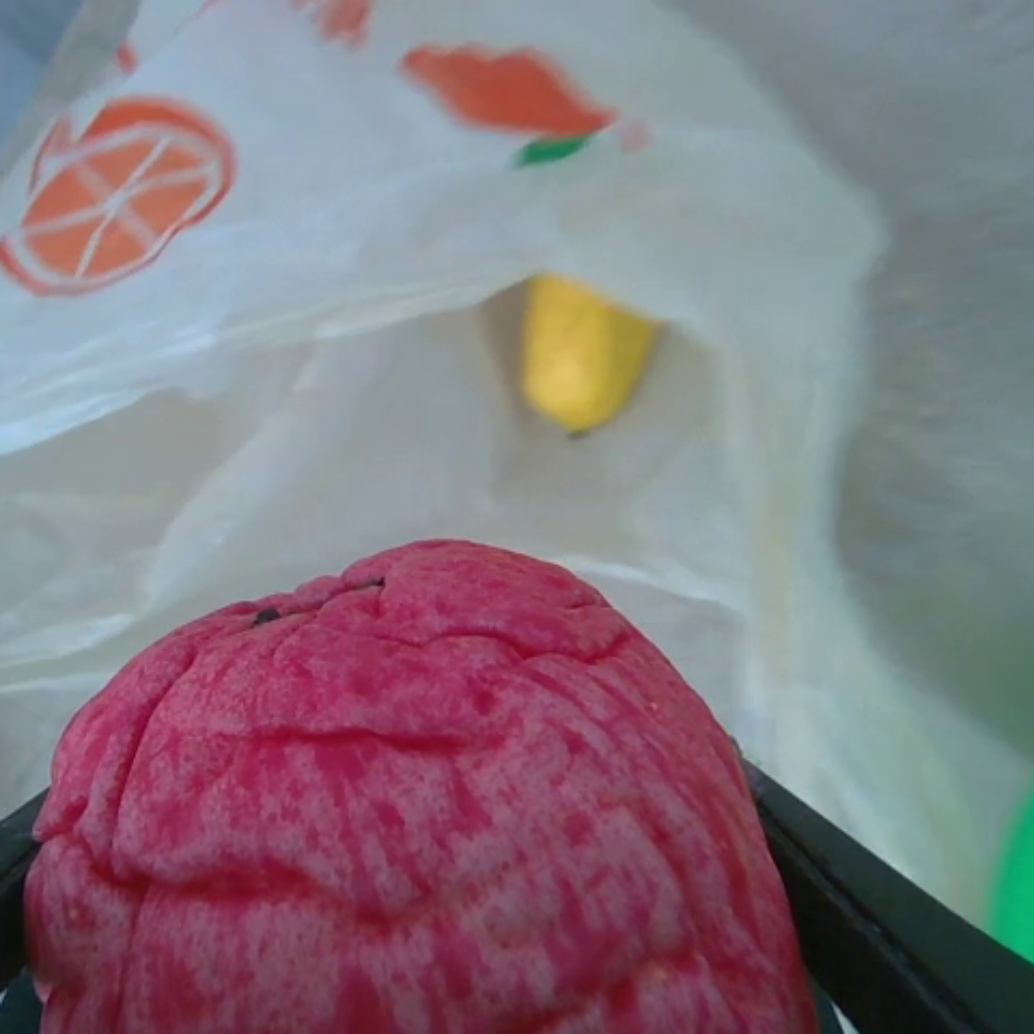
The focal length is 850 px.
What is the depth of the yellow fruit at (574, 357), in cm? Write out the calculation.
Physical size ≈ 4.5 cm
Opposite edges: (525, 333), (635, 388)
Size in pixels = √((635 − 525)² + (388 − 333)²) = 123 px
Depth = focal length × physical size / size in pixels = 850 × 4.5 / 123 = 31.1 cm
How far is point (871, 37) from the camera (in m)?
0.309
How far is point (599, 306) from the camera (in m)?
0.294
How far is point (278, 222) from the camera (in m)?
0.179
